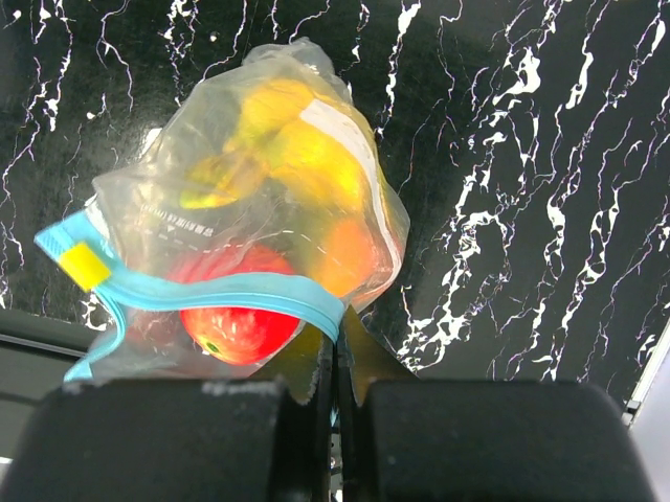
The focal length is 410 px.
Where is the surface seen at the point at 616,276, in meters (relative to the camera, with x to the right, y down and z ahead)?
(0.298, 0.023, 0.436)

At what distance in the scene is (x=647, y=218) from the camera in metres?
0.424

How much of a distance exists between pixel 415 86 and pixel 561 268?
0.241 meters

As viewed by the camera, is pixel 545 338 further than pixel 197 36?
Yes

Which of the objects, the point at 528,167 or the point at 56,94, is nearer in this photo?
the point at 56,94

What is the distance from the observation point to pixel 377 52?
1.189 feet

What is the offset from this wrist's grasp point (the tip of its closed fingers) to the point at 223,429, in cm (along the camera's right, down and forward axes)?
(-0.7, -0.6, -11.7)

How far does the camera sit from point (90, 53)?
0.341m

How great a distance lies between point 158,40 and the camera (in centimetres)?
34.3

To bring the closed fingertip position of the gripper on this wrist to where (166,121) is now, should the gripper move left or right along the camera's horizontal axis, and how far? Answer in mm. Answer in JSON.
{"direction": "left", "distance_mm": 149}

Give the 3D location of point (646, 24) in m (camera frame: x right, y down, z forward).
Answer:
(0.286, -0.215, 0.379)

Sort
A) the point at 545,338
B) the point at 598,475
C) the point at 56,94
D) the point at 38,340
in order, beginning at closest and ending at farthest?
the point at 598,475
the point at 56,94
the point at 38,340
the point at 545,338

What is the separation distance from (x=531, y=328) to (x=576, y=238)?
106mm

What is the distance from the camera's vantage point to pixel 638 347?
1.508ft

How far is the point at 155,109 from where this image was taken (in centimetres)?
35.5

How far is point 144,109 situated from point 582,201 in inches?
16.80

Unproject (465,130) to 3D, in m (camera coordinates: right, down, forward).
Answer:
(0.119, -0.118, 0.385)

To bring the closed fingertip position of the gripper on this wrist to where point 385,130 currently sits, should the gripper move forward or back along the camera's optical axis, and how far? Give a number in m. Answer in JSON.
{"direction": "forward", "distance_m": 0.229}

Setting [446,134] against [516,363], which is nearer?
[446,134]

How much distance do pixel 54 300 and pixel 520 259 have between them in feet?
1.511

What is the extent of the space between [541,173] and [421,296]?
0.558ft

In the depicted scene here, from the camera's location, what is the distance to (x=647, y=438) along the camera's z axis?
0.502 metres

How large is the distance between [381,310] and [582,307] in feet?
0.728

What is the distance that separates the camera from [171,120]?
0.324 meters

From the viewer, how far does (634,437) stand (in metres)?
0.501

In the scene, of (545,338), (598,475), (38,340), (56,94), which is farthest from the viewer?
(545,338)

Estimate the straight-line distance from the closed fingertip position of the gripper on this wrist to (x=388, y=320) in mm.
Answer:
283
